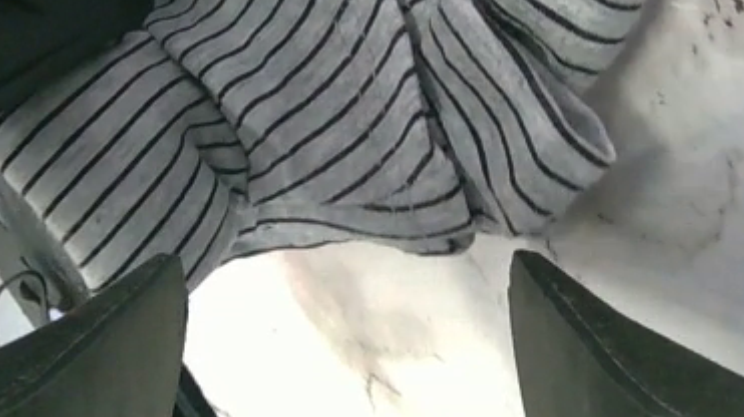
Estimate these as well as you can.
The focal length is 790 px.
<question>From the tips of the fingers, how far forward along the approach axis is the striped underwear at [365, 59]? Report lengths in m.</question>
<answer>0.026 m</answer>
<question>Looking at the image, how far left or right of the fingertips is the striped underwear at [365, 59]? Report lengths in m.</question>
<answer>right by 0.004 m</answer>
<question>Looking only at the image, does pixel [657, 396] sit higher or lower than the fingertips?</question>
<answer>lower</answer>
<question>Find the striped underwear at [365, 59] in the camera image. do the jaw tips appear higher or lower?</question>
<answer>lower</answer>
